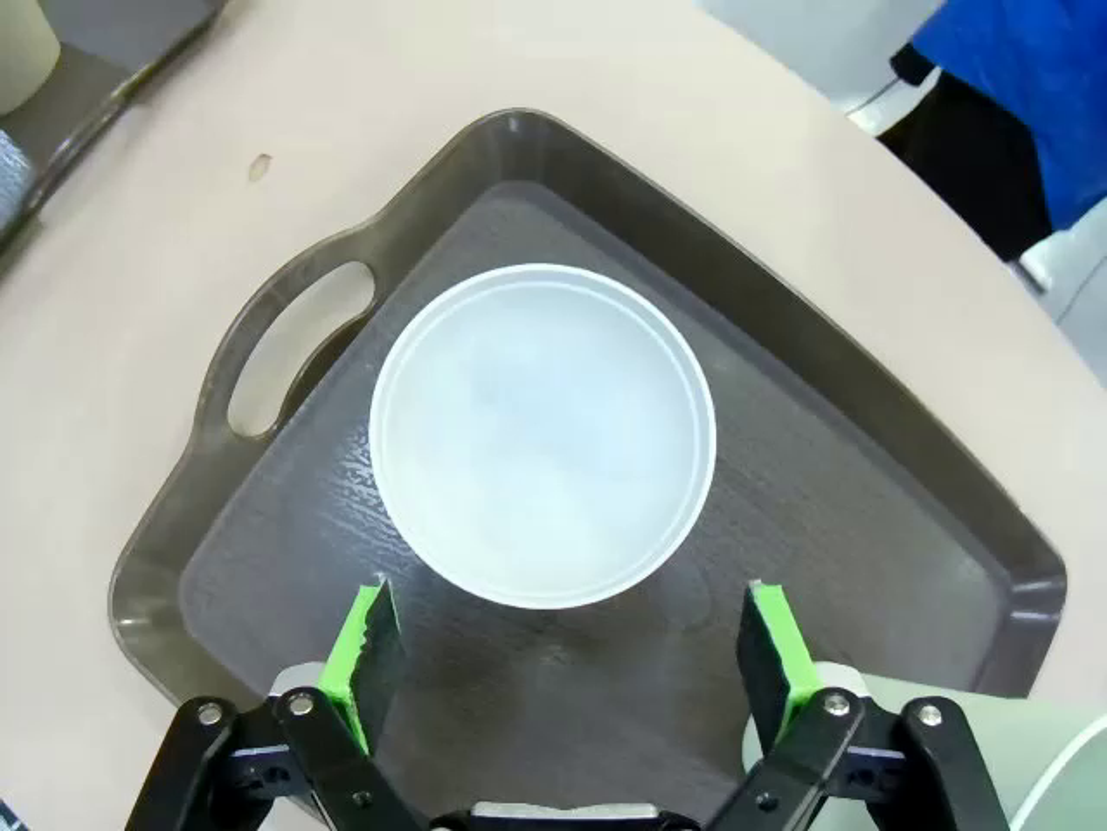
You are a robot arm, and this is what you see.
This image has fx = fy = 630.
Question: I'm trying to tell which is farther from the camera, the pale green cup at 1031,762 or the white bowl at 538,431.
Answer: The white bowl.

Question: Judging by the image, how wide do you think the white bowl at 538,431 is? No need to be exact.
Answer: roughly 11 centimetres

